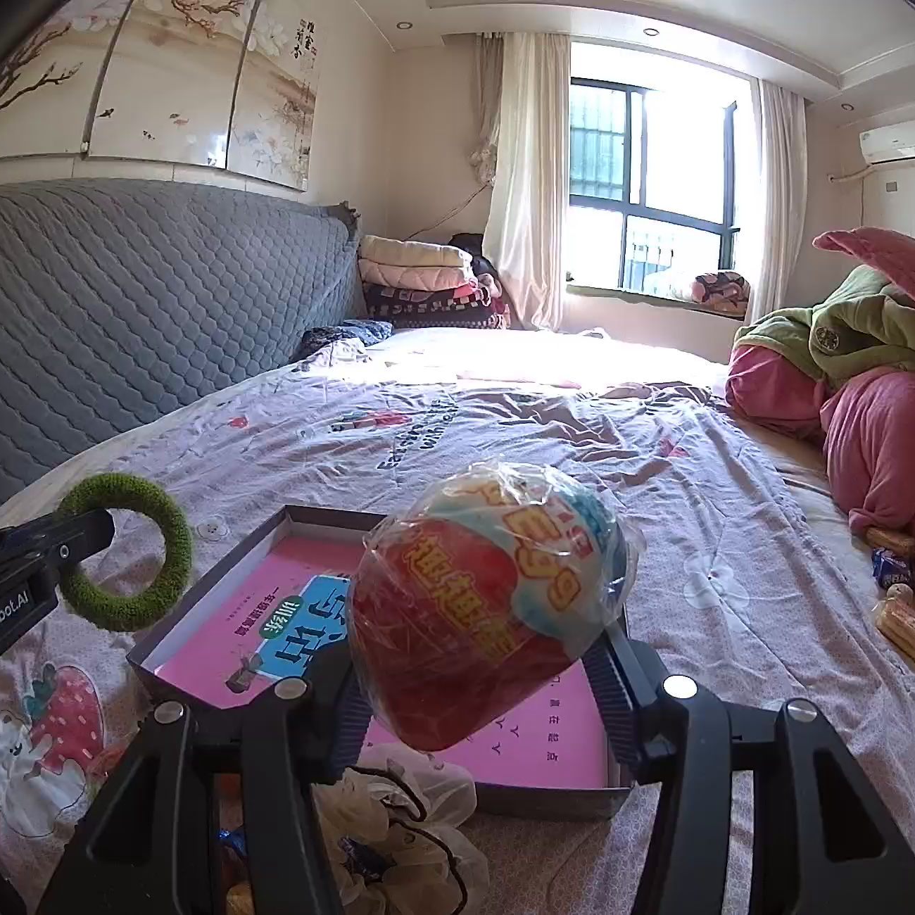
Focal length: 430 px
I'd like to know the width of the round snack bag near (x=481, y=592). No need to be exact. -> about 5 cm
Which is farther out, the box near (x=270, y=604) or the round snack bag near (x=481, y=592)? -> the box
